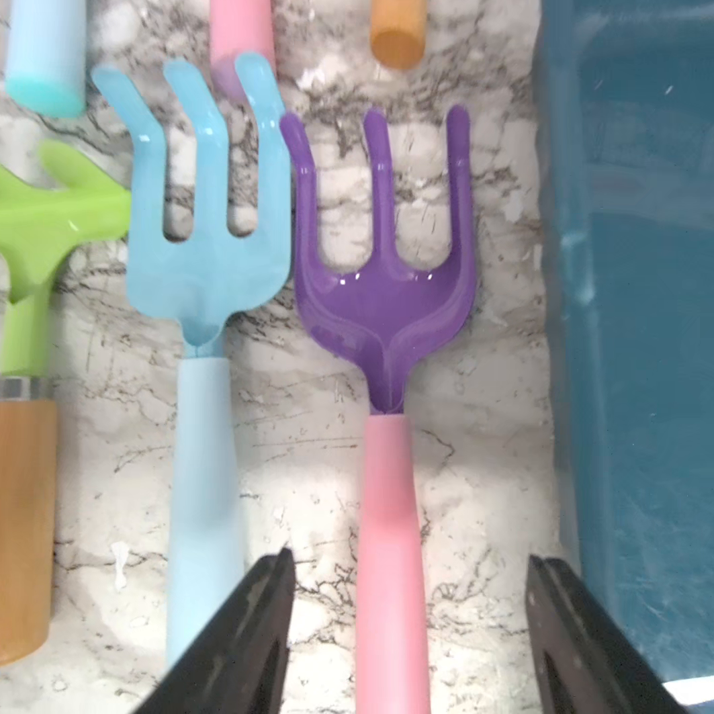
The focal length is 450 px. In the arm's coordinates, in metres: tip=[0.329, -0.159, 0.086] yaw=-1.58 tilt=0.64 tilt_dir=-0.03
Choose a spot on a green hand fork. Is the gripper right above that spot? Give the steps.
Green hand fork: pixel (29, 222)
Spot straight below the gripper: (403, 509)
Error right in the image ≈ -0.146 m
Error up in the image ≈ 0.099 m
Image right, in the arm's axes = (cos(yaw), sin(yaw)) = (cos(-1.58), sin(-1.58)) = (-0.009, -1.000)
Image up, in the arm's axes = (-sin(yaw), cos(yaw)) = (1.000, -0.009)
Move = error right * image right + error up * image up = -0.146 * (-0.009, -1.000) + 0.099 * (1.000, -0.009) = (0.100, 0.145) m
Goal = tip + move = (0.329, -0.159) + (0.100, 0.145) = (0.429, -0.014) m
Length of the move = sqrt(0.100^2 + 0.145^2) = 0.176 m
Lined up (within 0.02 m)? 0.176 >= 0.02, so no
